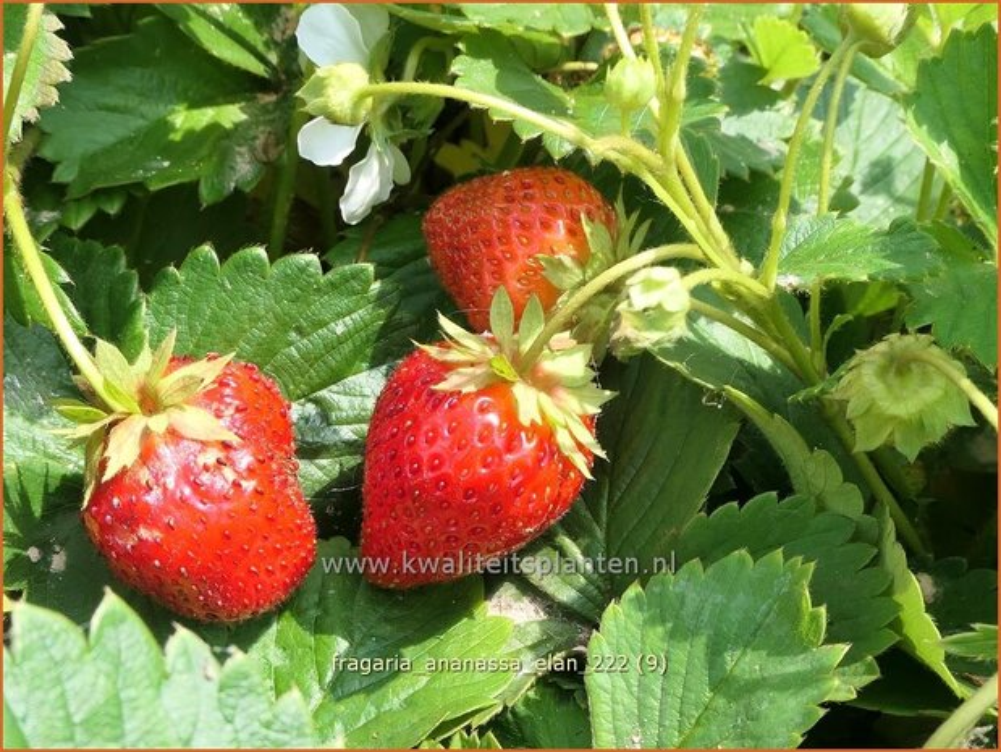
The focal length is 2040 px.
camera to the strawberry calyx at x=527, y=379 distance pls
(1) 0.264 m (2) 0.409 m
1
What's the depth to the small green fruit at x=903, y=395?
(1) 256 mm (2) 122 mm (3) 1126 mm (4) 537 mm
1
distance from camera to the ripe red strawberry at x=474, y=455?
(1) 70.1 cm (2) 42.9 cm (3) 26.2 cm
3
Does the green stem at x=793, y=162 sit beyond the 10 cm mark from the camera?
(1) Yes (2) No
1
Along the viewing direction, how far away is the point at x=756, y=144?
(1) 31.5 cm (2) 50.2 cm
1
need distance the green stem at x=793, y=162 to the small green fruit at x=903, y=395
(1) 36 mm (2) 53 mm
1
